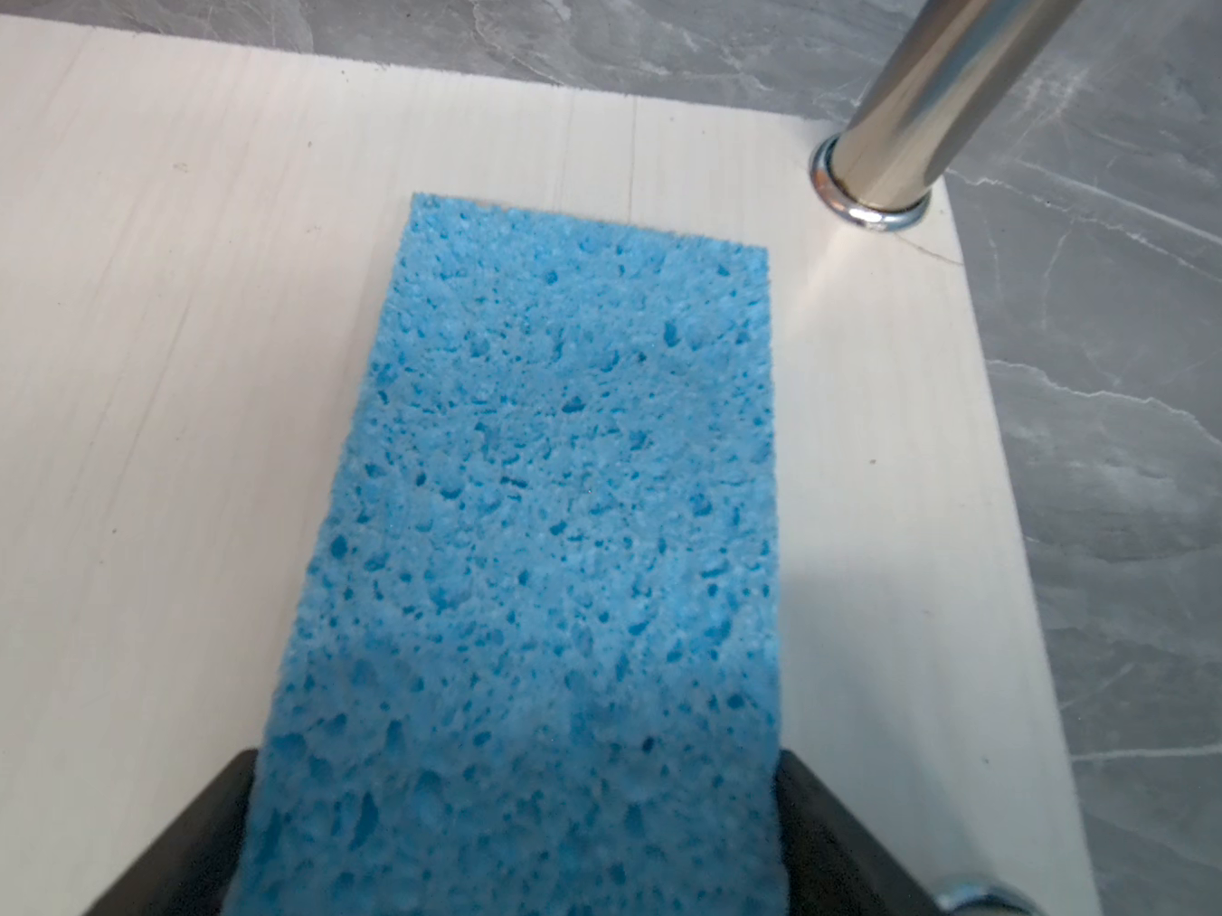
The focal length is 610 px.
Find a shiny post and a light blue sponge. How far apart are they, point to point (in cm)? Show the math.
Shiny post: at (935, 61), depth ≈ 12.6 cm
Light blue sponge: at (551, 522), depth ≈ 10.3 cm
Gap in the image plane ≈ 11.8 cm
Depth gap = 12.6 - 10.3 = 2.3 cm
Straight-line distance = sqrt(gap in the image plane^2 + depth gap^2) = sqrt(11.8^2 + 2.3^2) = 12.0 cm
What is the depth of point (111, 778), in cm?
9.9
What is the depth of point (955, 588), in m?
0.119
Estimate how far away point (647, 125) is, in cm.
16.2
